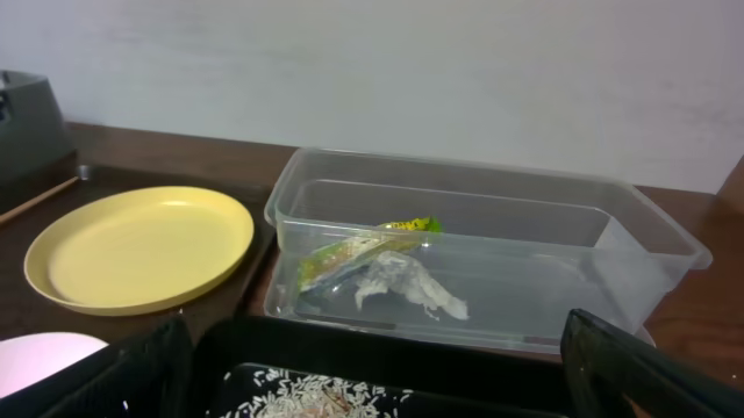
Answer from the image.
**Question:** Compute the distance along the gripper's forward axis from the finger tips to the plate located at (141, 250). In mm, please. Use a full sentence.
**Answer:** The forward distance from the fingertips along the approach axis to the plate located at (141, 250) is 234 millimeters.

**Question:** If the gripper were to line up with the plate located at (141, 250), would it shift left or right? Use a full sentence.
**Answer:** Compared with the jaws, the plate located at (141, 250) is off to the left.

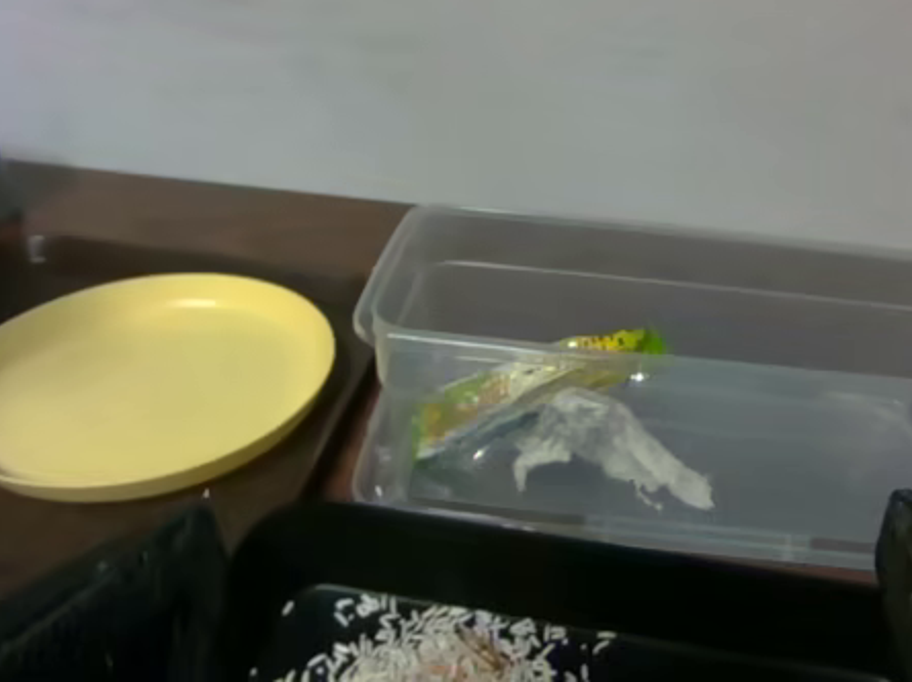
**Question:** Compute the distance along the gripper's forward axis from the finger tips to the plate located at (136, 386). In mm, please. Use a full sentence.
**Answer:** The forward distance from the fingertips along the approach axis to the plate located at (136, 386) is 234 millimeters.

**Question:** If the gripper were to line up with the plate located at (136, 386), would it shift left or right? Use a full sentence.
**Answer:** Compared with the jaws, the plate located at (136, 386) is off to the left.

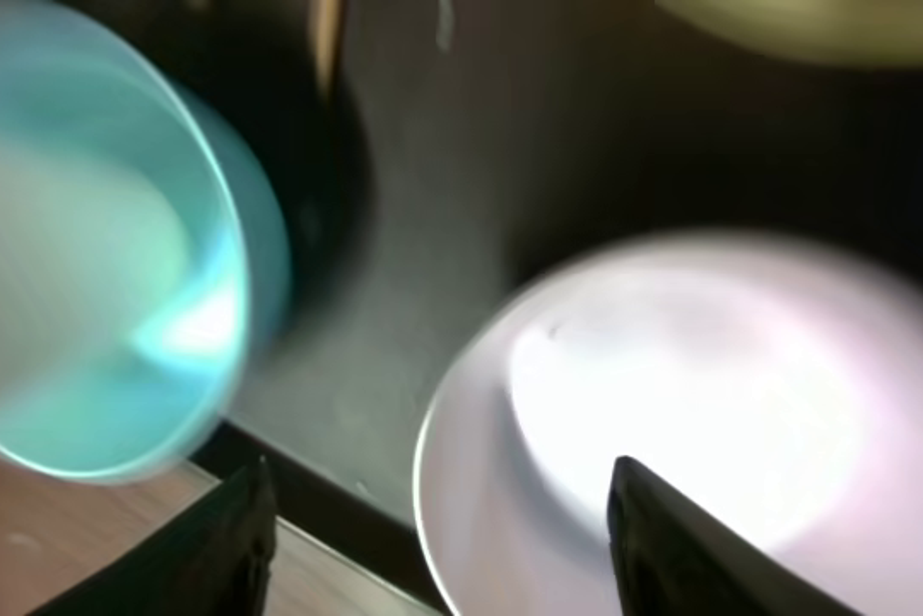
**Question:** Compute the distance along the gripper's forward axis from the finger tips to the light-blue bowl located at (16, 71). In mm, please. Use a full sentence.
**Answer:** The forward distance from the fingertips along the approach axis to the light-blue bowl located at (16, 71) is 80 millimeters.

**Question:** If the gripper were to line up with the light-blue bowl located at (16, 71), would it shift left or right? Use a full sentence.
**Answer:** Compared with the jaws, the light-blue bowl located at (16, 71) is off to the left.

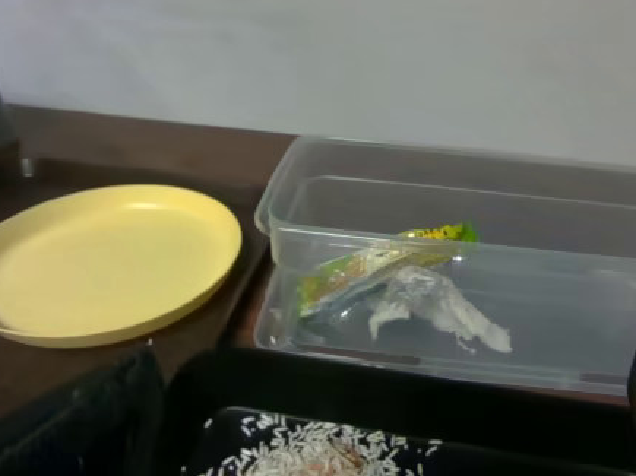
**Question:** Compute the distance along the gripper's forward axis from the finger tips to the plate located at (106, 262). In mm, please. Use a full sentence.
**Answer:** The forward distance from the fingertips along the approach axis to the plate located at (106, 262) is 237 millimeters.

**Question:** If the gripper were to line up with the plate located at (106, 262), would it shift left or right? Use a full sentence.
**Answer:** Compared with the jaws, the plate located at (106, 262) is off to the left.

